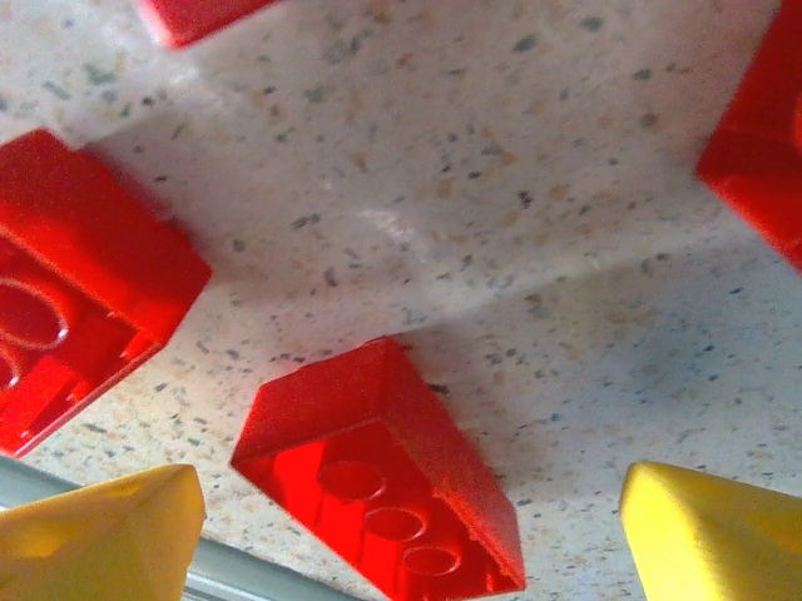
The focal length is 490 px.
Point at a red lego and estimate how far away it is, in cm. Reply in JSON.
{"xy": [348, 441], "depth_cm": 8.3}
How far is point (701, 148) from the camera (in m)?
0.070
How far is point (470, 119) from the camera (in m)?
0.070
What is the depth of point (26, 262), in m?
0.066
